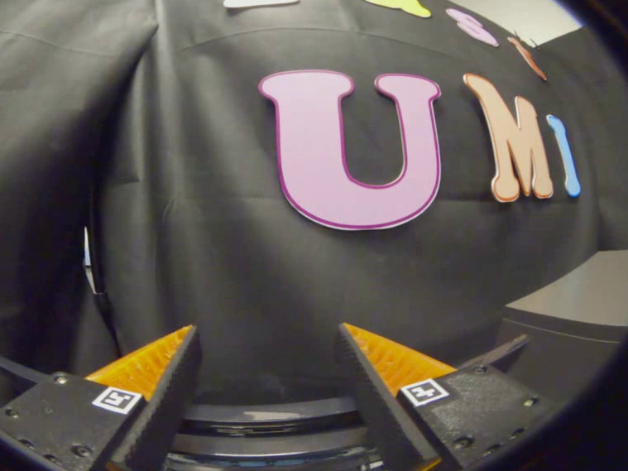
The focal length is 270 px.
Say the depth of the surface at (481, 172).
A) 24.1cm
B) 125.4cm
C) 41.8cm
D) 72.4cm
C
Say the depth of the surface at (294, 188).
A) 22.0cm
B) 38.9cm
B
Say the depth of the surface at (179, 314).
A) 8.3cm
B) 4.0cm
C) 17.0cm
D) 35.1cm
D
Say the depth of the surface at (330, 65).
A) 37.8cm
B) 25.2cm
A
